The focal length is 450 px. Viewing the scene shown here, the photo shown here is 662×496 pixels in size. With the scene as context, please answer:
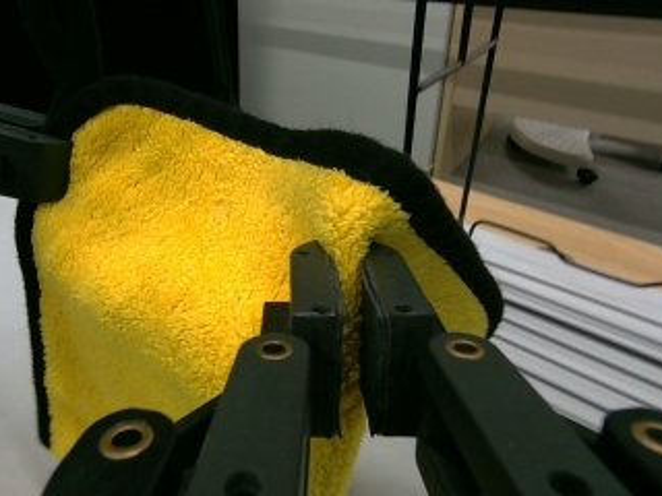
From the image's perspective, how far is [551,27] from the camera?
4.089 feet

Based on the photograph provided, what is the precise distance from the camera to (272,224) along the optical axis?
0.119 metres

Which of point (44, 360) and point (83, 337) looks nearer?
point (83, 337)

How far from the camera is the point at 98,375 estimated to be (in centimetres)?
15.9

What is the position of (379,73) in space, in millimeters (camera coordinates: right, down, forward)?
(164, -599, 1550)

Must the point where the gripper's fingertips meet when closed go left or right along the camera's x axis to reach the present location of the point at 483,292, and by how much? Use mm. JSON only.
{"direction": "right", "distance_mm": 39}

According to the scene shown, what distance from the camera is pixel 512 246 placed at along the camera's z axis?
16.71 inches

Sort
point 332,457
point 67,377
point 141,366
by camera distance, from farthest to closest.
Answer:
point 67,377
point 141,366
point 332,457

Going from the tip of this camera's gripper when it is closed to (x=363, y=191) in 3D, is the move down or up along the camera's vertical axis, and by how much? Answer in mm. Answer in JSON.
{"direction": "up", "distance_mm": 18}

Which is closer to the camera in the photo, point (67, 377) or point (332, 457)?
point (332, 457)

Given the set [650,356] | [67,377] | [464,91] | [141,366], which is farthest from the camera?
[464,91]

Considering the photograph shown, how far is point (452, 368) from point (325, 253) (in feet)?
0.132

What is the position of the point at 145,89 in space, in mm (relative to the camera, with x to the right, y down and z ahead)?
(-61, -52, 143)

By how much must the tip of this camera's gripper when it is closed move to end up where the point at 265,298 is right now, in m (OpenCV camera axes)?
(-0.018, 0.006, 0.001)

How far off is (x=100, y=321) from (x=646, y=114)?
4.781 ft

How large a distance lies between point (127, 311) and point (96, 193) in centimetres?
4.4

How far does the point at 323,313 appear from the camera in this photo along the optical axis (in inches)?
2.94

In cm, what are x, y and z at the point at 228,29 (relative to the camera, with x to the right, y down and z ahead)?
(-35.0, -74.4, 150.4)

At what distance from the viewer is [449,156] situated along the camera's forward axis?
64.58 inches

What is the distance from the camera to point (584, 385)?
0.307 m

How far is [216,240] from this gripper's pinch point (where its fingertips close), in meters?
0.045

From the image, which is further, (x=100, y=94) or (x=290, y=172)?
(x=100, y=94)

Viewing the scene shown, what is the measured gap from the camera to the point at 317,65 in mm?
1666

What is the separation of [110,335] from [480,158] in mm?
1915

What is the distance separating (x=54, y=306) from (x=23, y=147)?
5.9 cm

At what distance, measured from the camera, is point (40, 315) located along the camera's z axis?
0.170m

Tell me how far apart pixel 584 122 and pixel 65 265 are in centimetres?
147.1
